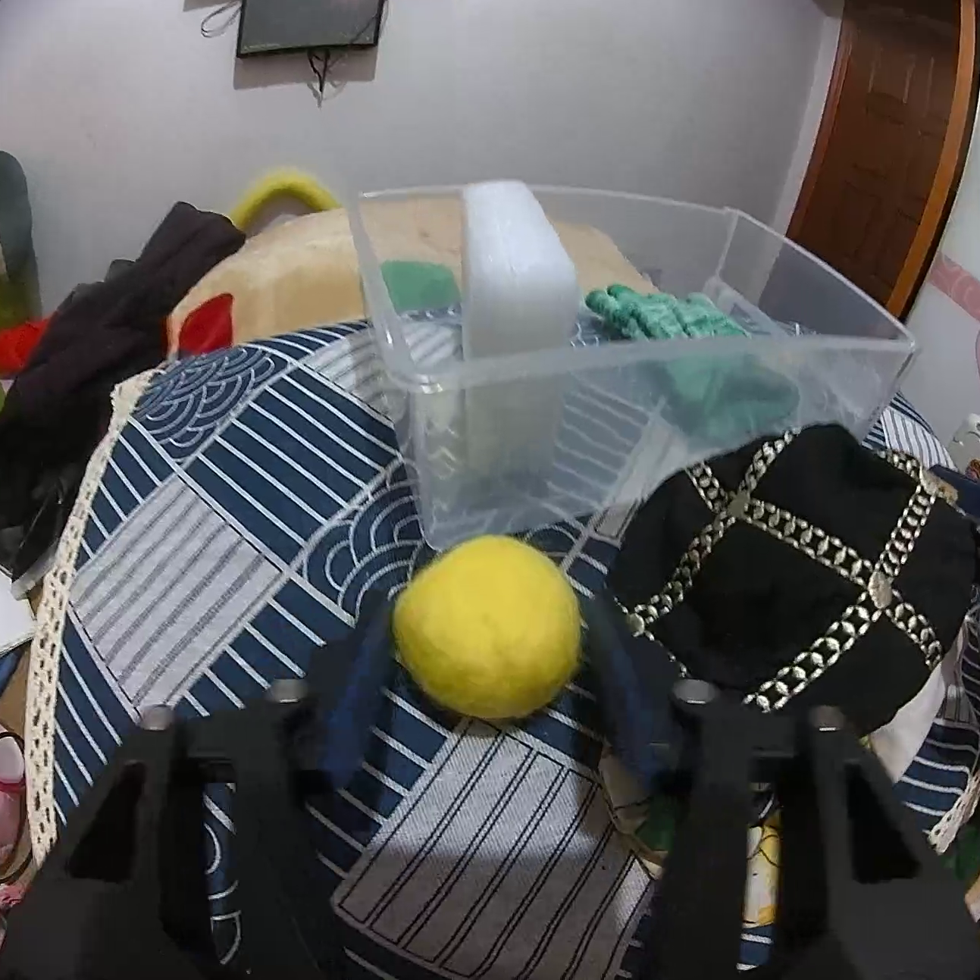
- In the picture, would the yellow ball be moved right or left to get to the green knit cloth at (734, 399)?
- right
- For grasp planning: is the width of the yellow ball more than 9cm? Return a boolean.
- false
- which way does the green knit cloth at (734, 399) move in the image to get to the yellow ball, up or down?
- down
